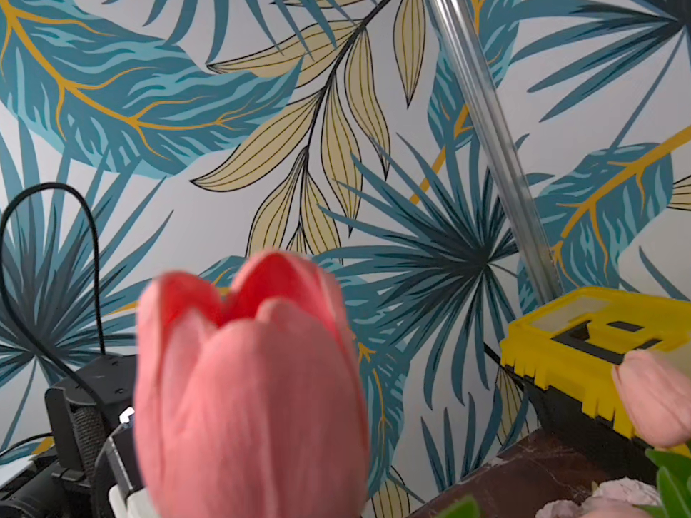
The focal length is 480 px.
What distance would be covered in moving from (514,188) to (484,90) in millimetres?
153

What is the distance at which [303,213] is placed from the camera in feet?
2.454

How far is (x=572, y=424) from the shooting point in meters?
0.660

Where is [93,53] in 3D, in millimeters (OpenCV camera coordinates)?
(-341, -254, 650)

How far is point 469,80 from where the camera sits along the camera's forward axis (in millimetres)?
828

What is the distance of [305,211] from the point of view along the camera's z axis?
0.749 meters

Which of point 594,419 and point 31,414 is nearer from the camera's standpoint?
point 594,419

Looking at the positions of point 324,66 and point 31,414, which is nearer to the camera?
point 31,414

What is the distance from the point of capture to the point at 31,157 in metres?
0.621

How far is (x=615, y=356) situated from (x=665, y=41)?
0.326 meters

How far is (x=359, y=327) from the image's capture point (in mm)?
775

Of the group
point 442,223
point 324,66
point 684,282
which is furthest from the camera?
point 442,223

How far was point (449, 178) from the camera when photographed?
0.836 meters

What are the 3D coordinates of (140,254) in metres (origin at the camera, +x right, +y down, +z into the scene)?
(-0.294, -0.005, 0.664)

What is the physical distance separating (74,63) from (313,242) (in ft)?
1.299

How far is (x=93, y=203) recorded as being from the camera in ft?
2.116

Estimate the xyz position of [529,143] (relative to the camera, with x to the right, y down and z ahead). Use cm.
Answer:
(28.2, -16.3, 81.1)

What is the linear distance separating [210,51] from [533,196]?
551 mm

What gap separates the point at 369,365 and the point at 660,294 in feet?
1.360

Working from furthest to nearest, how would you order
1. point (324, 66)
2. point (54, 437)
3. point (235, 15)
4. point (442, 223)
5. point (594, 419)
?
point (442, 223) → point (324, 66) → point (235, 15) → point (594, 419) → point (54, 437)

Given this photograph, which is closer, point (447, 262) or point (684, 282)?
point (684, 282)

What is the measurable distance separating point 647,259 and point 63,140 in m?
0.804

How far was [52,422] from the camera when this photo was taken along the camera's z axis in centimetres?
24.9
